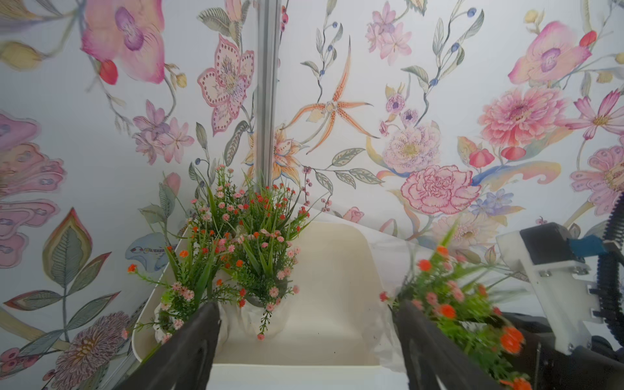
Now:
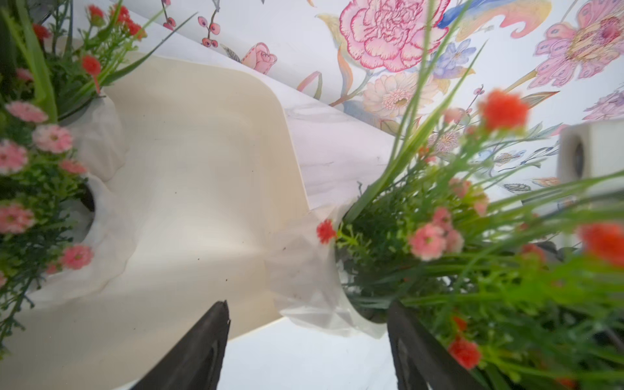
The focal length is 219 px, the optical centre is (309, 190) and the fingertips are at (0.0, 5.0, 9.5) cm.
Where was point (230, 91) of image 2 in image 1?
[337, 234]
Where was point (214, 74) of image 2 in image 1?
[330, 227]
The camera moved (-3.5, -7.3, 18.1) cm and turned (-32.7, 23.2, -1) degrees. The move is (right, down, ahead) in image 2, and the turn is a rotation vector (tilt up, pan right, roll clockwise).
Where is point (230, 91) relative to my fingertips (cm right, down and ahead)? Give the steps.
Match in image 1: (337, 234)
Lens distortion: small, but non-square pixels can throw off triangulation
Depth by eye: about 27.3 cm
Right of the camera: about -9.8 cm
Down from the camera: about -11.5 cm
From the fingertips = (right, down, depth) - fingertips = (-9.8, -11.5, 27.3) - (0.0, 5.0, 9.5) = (-9.8, -16.5, 17.8) cm
Between the fingers? no
